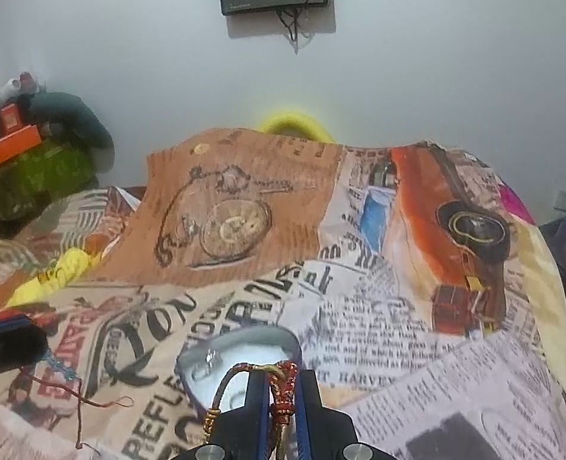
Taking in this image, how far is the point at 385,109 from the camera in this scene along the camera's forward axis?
1350 millimetres

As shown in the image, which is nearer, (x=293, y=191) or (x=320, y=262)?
(x=320, y=262)

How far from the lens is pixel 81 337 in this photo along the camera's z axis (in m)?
0.345

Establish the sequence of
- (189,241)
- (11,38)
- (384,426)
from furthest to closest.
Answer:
(11,38) → (189,241) → (384,426)

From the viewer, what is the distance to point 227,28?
1.312m

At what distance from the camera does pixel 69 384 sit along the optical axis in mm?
302

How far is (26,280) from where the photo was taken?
2.511 feet

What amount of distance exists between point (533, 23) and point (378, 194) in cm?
109.3

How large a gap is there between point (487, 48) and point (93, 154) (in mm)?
1853

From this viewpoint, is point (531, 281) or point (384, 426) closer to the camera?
point (384, 426)

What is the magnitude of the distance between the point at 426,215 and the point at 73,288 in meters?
0.626

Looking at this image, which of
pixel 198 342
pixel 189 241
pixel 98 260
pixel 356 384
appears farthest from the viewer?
pixel 98 260

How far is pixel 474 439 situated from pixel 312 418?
206mm

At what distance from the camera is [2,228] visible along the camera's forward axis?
1507 millimetres

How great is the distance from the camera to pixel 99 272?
1.984ft

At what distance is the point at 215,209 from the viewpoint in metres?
0.658

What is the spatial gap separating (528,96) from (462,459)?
4.732 ft

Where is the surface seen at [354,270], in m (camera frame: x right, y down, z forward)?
(0.092, 0.051, 0.468)

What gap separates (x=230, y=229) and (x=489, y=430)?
20.06 inches

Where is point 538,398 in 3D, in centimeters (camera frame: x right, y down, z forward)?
(21.6, 12.9, 22.9)

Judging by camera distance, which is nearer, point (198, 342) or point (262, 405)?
point (262, 405)

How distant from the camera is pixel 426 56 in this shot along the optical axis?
1.200 m

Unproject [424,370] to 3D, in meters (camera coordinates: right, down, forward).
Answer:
(0.121, 0.114, 0.279)
